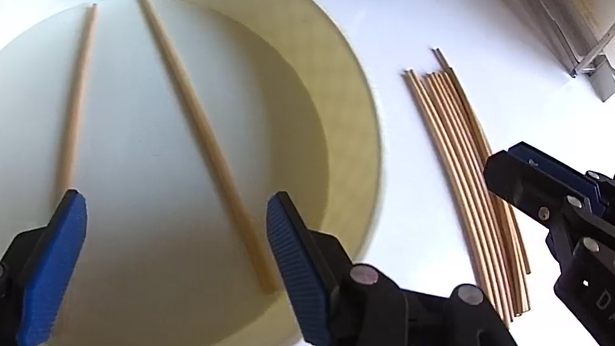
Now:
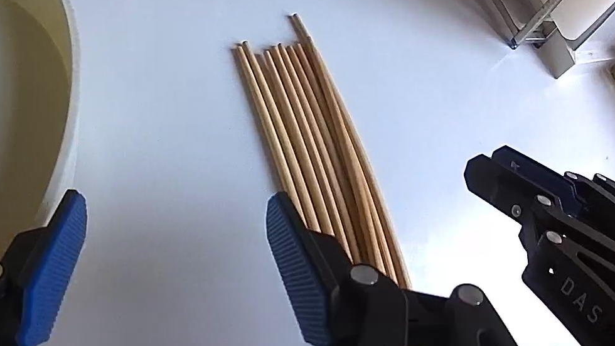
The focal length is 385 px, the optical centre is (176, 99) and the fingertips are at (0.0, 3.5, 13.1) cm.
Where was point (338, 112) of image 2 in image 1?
[480, 132]
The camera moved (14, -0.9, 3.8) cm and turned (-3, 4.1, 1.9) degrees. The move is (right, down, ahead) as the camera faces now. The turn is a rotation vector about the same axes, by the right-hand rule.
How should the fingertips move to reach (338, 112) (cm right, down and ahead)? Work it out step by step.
Same point in image 1: (480, 132)
Lens distortion: too large to triangulate
Depth ≈ 24.6 cm
Right of the camera ≈ 11.0 cm
Down from the camera ≈ 0.8 cm
From the fingertips = (right, down, depth) − fingertips = (11.0, 0.8, 24.6) − (0.0, 3.5, 13.1) = (11.0, -2.7, 11.5) cm
If I closed now, would that point be between the fingertips? no
